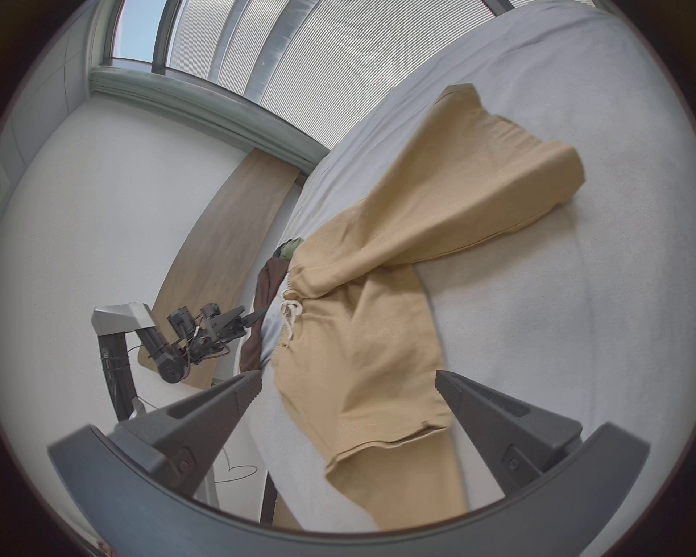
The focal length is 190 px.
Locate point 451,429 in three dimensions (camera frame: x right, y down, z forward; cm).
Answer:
(7.1, 10.2, 9.6)

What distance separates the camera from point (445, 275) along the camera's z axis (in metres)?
0.15

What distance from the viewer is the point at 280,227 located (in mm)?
1162

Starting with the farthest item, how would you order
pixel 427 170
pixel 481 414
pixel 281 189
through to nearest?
1. pixel 281 189
2. pixel 427 170
3. pixel 481 414

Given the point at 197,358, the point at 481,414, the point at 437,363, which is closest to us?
the point at 481,414

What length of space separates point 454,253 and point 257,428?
52.1 centimetres

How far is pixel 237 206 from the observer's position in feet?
3.19

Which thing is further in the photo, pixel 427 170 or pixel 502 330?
pixel 427 170

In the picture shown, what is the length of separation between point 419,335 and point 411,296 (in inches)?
1.48

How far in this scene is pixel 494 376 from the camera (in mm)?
92

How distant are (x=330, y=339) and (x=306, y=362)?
0.229ft

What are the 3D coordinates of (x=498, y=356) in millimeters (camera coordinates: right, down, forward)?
(97, 50, 96)

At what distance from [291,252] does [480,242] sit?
472mm

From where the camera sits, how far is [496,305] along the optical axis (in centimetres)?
10.9

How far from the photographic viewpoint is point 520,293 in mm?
97

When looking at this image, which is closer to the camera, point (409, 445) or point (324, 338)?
point (409, 445)

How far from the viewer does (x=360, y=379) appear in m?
0.14

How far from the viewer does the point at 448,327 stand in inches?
5.27

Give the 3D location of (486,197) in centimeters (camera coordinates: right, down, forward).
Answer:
(8.8, -5.1, 9.7)

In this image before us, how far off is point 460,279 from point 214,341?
1.494 feet

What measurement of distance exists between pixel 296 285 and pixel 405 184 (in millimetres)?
247

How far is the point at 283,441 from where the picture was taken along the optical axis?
0.799 feet
